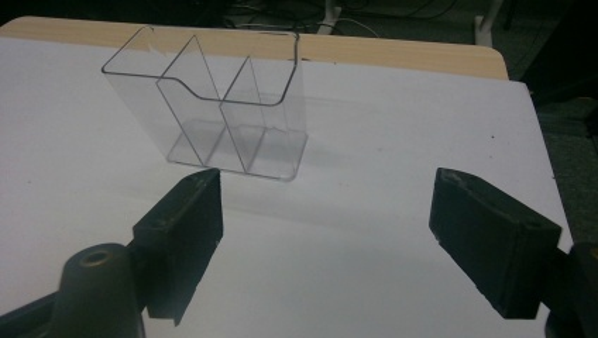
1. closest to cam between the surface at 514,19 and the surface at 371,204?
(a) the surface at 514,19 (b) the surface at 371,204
(b) the surface at 371,204
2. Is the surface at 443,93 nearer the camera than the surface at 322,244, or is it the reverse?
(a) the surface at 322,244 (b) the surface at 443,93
(a) the surface at 322,244
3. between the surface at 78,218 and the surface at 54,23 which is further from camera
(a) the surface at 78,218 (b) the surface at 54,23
(b) the surface at 54,23
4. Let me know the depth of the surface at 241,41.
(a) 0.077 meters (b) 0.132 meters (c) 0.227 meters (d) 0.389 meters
(c) 0.227 meters
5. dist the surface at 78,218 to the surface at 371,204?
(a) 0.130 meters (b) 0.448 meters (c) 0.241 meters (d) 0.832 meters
(c) 0.241 meters
